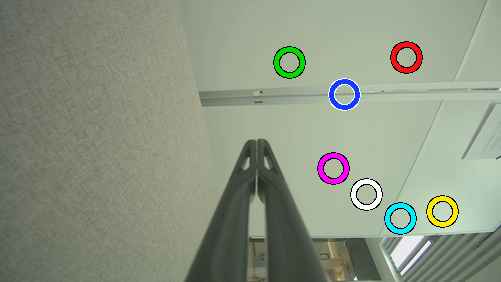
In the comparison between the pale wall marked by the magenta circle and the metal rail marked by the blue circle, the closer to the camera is the metal rail.
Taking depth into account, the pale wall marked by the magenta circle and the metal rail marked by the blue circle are 15.0 inches apart.
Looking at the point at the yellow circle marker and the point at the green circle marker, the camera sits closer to the point at the green circle marker.
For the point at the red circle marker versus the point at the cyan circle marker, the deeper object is the point at the cyan circle marker.
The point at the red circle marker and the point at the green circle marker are 16.2 inches apart.
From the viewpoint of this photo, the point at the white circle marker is 39.7 inches away.
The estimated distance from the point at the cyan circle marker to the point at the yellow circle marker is 8.7 inches.
